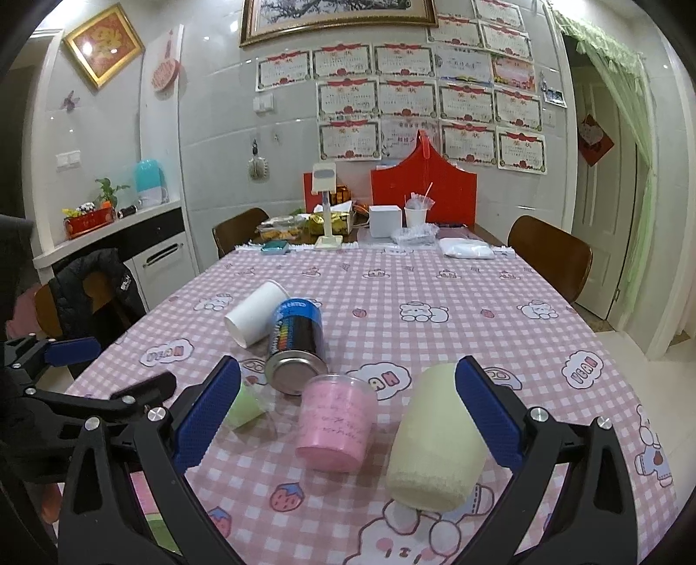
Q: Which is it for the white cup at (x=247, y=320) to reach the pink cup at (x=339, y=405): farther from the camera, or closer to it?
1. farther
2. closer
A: 2.
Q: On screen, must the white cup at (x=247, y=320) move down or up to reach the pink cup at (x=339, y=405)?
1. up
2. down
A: 2.
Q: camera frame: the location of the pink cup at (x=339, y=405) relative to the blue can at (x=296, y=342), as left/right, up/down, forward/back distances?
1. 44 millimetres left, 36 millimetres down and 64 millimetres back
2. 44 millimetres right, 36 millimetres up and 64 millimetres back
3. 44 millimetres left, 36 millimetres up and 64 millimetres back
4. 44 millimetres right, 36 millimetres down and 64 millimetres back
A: 4.
